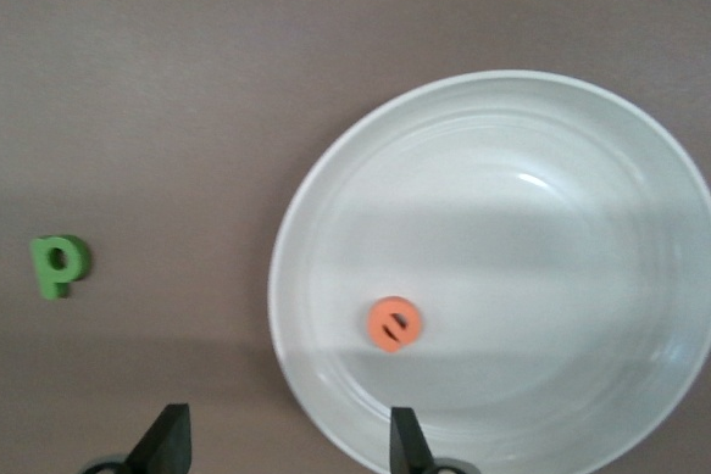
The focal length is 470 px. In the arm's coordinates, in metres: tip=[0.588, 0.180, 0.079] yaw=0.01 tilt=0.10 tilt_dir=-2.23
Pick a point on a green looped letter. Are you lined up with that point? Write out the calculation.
Green looped letter: pixel (61, 257)
Spot straight below the gripper: (308, 354)
Error right in the picture ≈ -0.129 m
Error up in the picture ≈ 0.044 m
Picture right, in the arm's axes = (cos(yaw), sin(yaw)) = (cos(0.01), sin(0.01)) = (1.000, 0.010)
Picture up, in the arm's axes = (-sin(yaw), cos(yaw)) = (-0.010, 1.000)
Move = error right * picture right + error up * picture up = -0.129 * (1.000, 0.010) + 0.044 * (-0.010, 1.000) = (-0.129, 0.043) m
New position = tip + move = (0.588, 0.180) + (-0.129, 0.043) = (0.459, 0.223) m
Length of the move = sqrt((-0.129)^2 + 0.043^2) = 0.136 m
Lined up (within 0.02 m)? 0.136 >= 0.02, so no
